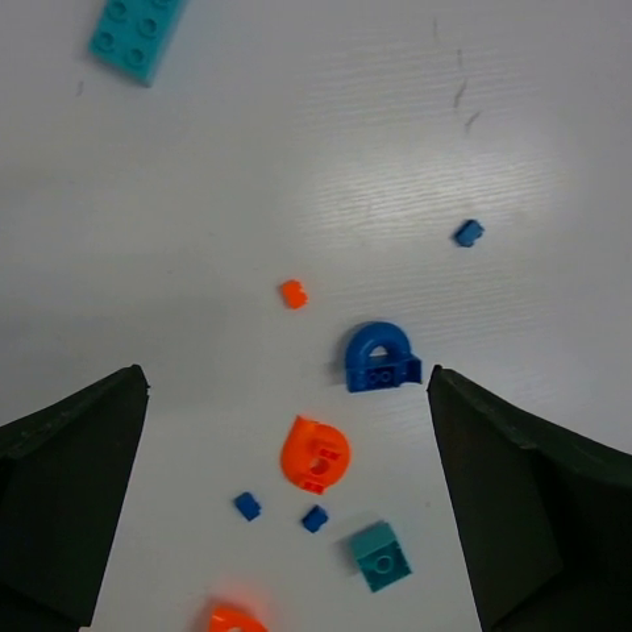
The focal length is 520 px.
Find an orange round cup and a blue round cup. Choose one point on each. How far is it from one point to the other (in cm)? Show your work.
Orange round cup: at (316, 454), depth ≈ 33.4 cm
Blue round cup: at (382, 360), depth ≈ 32.5 cm
Difference in the image plane ≈ 7.5 cm
Depth difference = 33.4 − 32.5 = 0.9 cm
Total distance = √(difference in the image plane² + depth difference²) = √(7.5² + 0.9²) = 7.6 cm
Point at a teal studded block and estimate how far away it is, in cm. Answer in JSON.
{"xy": [140, 32], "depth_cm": 26.0}
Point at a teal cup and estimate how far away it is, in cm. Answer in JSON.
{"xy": [382, 554], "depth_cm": 34.3}
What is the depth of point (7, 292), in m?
0.290
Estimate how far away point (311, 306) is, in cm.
32.2
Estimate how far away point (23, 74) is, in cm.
27.1
